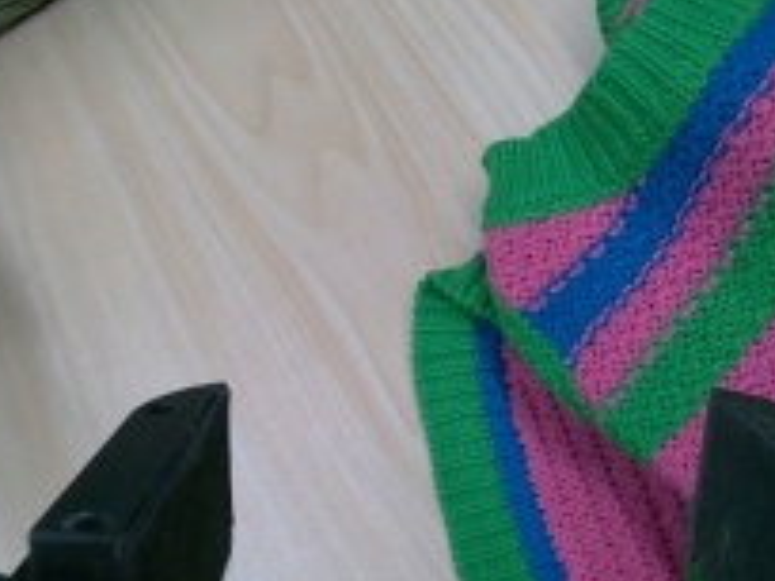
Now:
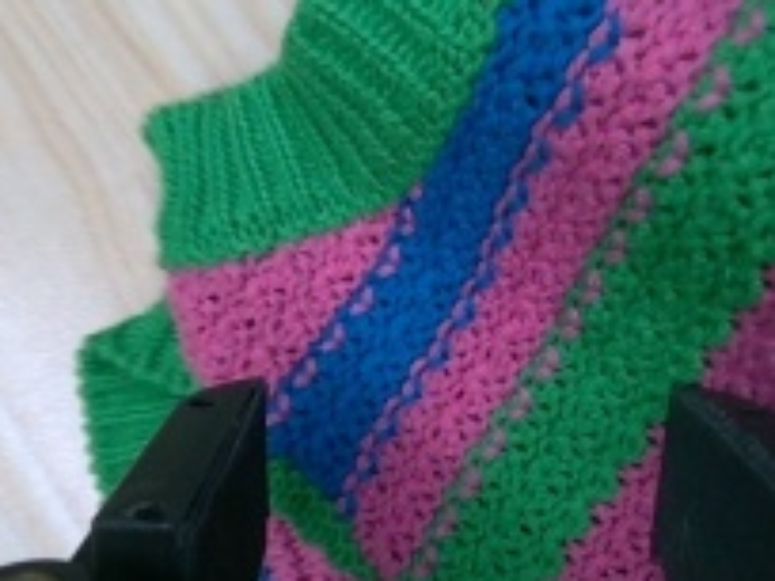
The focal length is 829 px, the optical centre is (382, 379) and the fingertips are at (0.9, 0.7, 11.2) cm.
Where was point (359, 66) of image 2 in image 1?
[626, 101]
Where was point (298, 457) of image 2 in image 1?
[547, 330]
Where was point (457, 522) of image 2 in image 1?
[640, 377]
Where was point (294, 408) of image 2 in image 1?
[548, 303]
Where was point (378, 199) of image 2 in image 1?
[616, 189]
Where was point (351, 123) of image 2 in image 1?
[610, 137]
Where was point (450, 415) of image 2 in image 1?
[643, 317]
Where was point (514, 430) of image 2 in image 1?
[683, 325]
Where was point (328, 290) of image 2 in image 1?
[577, 242]
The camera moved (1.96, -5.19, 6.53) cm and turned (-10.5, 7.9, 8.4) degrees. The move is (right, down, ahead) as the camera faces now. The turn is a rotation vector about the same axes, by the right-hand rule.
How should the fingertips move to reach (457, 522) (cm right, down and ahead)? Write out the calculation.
In image 1: (640, 377)
Lens distortion: small
Corrected for the turn = (640, 377) rotated by (10.5, -7.9, -8.4) degrees = (509, 197)
Disparity in y = 197 - 522 = -325 px
Pixels from centre = 197 - 379 = -182 px
Depth = (focal length · move down - pixels from centre · move ahead) / disparity = (829 · (-5.19) - (-182) · 6.53) / (-325) = (-4302.51 - (-1188.46)) / (-325) = -3114.05 / (-325) = 9.6 cm
Right of the camera = (x - centre x) · depth / focal length = (457 - 382) · 9.6 / 829 = 0.9 cm
Down from the camera = (y - centre y) · depth / focal length = (522 - 379) · 9.6 / 829 = 1.7 cm
Offset = (right, down, depth) - fingertips = (0.9, 1.7, 9.6) - (0.9, 0.7, 11.2) = (0.0, 1.0, -1.6) cm
Between the fingers? yes
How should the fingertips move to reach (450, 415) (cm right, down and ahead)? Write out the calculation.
In image 1: (643, 317)
Lens distortion: small
Corrected for the turn = (643, 317) rotated by (10.5, -7.9, -8.4) degrees = (506, 135)
Disparity in y = 135 - 415 = -280 px
Pixels from centre = 135 - 379 = -244 px
Depth = (focal length · move down - pixels from centre · move ahead) / disparity = (829 · (-5.19) - (-244) · 6.53) / (-280) = (-4302.51 - (-1593.32)) / (-280) = -2709.19 / (-280) = 9.7 cm
Right of the camera = (x - centre x) · depth / focal length = (450 - 382) · 9.7 / 829 = 0.8 cm
Down from the camera = (y - centre y) · depth / focal length = (415 - 379) · 9.7 / 829 = 0.4 cm
Offset = (right, down, depth) - fingertips = (0.8, 0.4, 9.7) - (0.9, 0.7, 11.2) = (-0.1, -0.3, -1.5) cm
Between the fingers? yes
